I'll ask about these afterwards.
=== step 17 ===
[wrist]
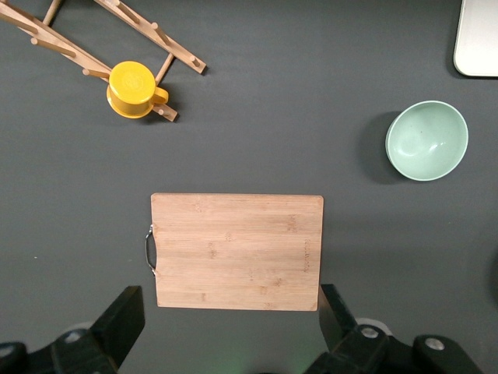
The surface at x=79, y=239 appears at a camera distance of 24 in.
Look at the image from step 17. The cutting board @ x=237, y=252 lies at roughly 23 in from the camera.
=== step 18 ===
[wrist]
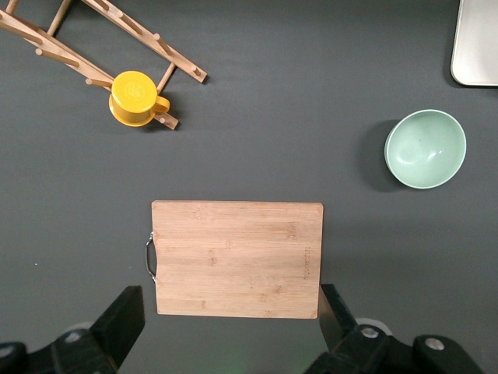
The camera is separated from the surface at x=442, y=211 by 23 in.
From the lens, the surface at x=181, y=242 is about 23 in away.
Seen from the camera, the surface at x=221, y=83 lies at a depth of 22 in.
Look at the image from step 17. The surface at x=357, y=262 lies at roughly 24 in from the camera.
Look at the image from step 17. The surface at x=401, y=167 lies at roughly 21 in from the camera.
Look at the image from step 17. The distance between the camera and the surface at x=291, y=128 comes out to 22 in.
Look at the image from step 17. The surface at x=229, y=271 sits 24 in from the camera.
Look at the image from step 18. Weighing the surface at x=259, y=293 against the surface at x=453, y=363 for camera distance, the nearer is the surface at x=453, y=363.
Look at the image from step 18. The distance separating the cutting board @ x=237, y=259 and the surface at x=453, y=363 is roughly 21 in.
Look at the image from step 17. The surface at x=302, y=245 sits 23 in from the camera.
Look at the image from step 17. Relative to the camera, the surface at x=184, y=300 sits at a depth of 24 in.
